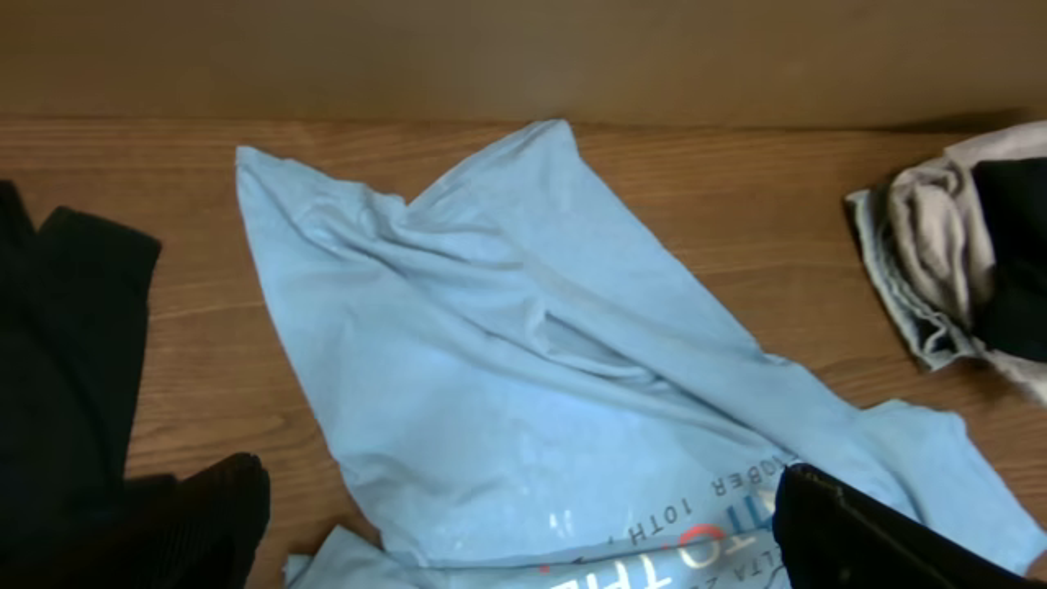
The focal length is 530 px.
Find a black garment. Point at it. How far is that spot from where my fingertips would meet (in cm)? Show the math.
Where the fingertips would meet: pixel (520, 483), depth ≈ 9.5 cm
Black garment: pixel (1008, 180), depth ≈ 48.7 cm
Forward = object depth − fingertip depth = 48.7 − 9.5 = 39.2 cm
Right of the fingertips ≈ 44.7 cm
Down from the fingertips ≈ -14.0 cm
Total distance = √(forward² + right² + down²) = √(39.2² + 44.7² + (-14.0)²) = 61.1 cm
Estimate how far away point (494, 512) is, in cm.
42.5
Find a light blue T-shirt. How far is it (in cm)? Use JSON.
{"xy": [568, 424], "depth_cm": 45.6}
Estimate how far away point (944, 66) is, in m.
0.479
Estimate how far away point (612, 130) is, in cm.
53.6
